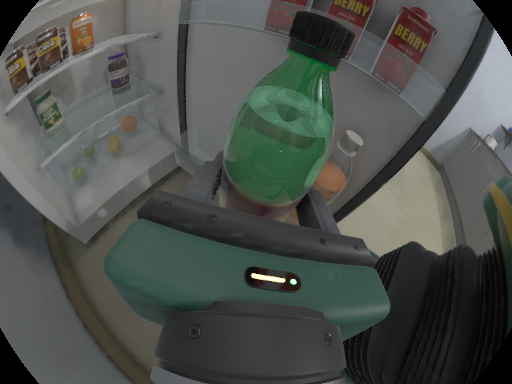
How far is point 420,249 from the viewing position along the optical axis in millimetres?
185

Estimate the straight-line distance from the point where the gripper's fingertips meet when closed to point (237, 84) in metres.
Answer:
0.230

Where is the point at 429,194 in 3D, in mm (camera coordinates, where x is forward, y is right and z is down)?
(1098, 1689, 24)

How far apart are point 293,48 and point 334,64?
0.068 feet

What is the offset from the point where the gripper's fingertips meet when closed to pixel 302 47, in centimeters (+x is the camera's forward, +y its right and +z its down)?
(-12.7, 1.4, -4.3)

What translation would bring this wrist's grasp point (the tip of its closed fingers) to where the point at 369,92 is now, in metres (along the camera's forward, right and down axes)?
(0.006, 0.161, -0.125)

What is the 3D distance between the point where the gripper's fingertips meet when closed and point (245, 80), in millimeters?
219

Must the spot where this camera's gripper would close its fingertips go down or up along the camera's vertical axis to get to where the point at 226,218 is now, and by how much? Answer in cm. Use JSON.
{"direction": "down", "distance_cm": 3.3}

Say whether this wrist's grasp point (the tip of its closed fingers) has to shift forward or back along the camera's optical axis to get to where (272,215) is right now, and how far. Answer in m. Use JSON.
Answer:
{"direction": "back", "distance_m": 0.055}

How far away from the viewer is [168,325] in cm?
3.4

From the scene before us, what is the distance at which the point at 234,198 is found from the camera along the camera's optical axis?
0.127 metres

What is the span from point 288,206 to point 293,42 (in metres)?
0.103

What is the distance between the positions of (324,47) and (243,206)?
0.362 ft

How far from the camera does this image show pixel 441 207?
3.507ft

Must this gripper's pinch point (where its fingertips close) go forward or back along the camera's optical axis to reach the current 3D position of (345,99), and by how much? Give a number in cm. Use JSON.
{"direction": "forward", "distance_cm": 3.6}

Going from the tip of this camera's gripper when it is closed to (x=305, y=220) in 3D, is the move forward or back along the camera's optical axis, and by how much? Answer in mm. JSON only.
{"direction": "back", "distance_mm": 57}

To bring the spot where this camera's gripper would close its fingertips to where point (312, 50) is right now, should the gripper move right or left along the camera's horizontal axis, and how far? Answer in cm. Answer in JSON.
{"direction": "right", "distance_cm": 1.8}

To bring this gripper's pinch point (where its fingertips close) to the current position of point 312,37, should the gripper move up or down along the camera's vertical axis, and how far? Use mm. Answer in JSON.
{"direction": "up", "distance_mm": 45}

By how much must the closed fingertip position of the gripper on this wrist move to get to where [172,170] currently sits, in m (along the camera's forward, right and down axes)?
(0.459, -0.342, -0.065)

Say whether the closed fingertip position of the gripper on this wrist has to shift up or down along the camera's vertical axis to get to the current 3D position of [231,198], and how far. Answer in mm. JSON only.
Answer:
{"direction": "down", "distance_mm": 27}
